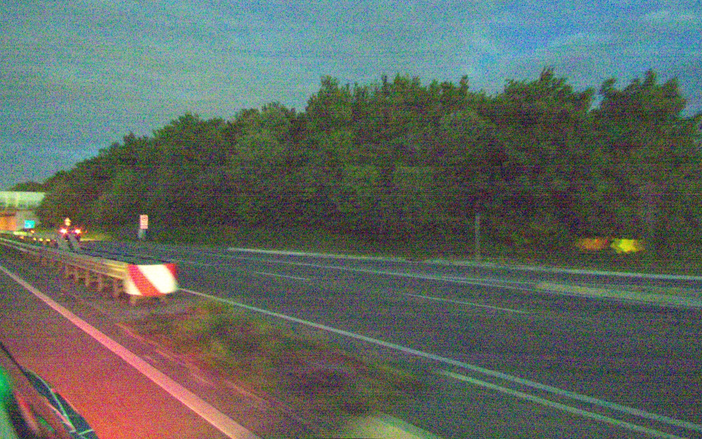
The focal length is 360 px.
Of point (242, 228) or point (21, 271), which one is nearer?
point (21, 271)

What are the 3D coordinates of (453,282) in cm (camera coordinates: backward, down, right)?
(-1083, 186, 321)

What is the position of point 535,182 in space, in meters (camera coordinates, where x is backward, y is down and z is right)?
(-21.24, -2.02, 11.07)

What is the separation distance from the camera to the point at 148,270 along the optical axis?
618 cm

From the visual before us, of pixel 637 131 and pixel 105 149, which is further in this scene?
pixel 105 149

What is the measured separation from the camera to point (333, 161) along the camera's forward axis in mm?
29501

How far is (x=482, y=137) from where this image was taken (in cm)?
2321

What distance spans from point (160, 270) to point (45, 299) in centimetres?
280

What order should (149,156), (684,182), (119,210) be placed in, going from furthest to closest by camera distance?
1. (149,156)
2. (119,210)
3. (684,182)

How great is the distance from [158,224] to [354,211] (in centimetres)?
3460

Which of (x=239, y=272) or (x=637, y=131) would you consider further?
(x=637, y=131)

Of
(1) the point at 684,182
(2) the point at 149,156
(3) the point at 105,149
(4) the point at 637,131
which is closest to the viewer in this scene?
(4) the point at 637,131

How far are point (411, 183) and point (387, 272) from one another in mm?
13431

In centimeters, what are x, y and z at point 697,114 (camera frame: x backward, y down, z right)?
(-2543, -704, 2454)

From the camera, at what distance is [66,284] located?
8768 millimetres

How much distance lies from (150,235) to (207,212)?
42.3 ft

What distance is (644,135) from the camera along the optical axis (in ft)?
73.6

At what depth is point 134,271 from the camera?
6178 millimetres

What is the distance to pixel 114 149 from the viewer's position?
249ft

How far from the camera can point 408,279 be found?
449 inches

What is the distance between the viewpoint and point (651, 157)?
25242mm

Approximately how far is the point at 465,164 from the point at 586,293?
1565 centimetres

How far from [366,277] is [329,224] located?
1636 centimetres
